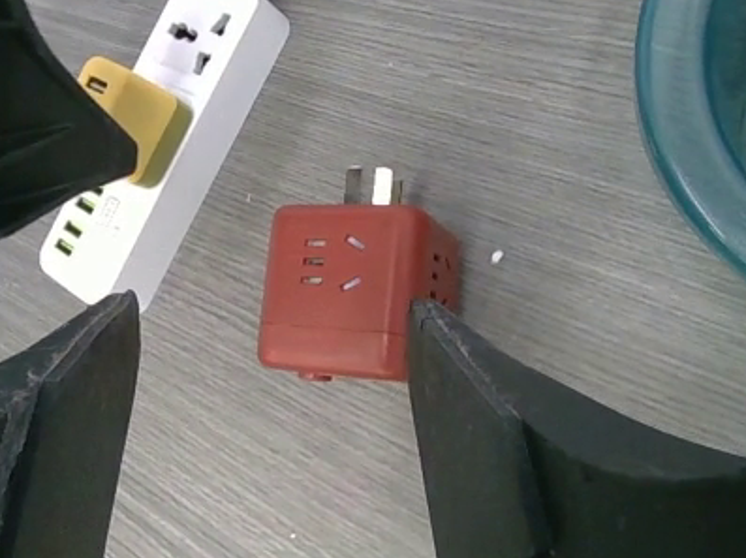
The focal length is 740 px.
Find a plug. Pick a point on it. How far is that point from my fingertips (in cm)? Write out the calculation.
Where the fingertips would meet: pixel (267, 319), depth ≈ 14.9 cm
Plug: pixel (346, 269), depth ≈ 24.0 cm
Forward = object depth - fingertip depth = 24.0 - 14.9 = 9.1 cm
Right of the fingertips ≈ 2.4 cm
Down from the fingertips ≈ -0.5 cm
Distance = √(forward² + right² + down²) = √(9.1² + 2.4² + (-0.5)²) = 9.4 cm
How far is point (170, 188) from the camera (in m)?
0.323
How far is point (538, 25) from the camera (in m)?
0.288
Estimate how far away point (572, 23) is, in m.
0.282
